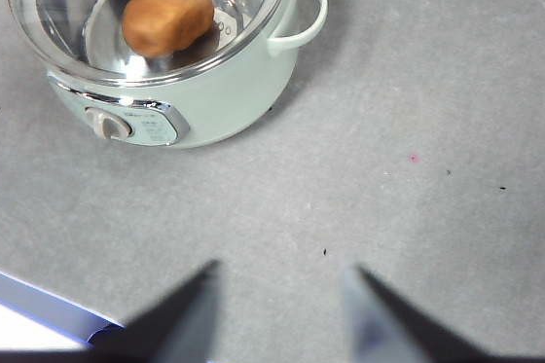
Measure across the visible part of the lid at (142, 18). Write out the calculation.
Actual size ≈ 20.9 cm
Edges: (17, 18), (269, 18)
Size in pixels = 269 − 17 = 252 px
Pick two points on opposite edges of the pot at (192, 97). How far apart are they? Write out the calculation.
Actual size ≈ 22.5 cm
Edges: (35, 50), (298, 50)
Size in pixels = 298 − 35 = 263 px
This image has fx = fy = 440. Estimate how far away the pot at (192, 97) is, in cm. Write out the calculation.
Depth = focal length × actual size / size in pixels = 440 × 22.5 / 263 = 37.6 cm
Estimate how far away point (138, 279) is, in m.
0.425
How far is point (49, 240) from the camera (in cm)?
44.0
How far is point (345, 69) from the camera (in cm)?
49.2
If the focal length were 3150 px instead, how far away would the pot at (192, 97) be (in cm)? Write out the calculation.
Depth = focal length × actual size / size in pixels = 3150 × 22.5 / 263 = 269.5 cm
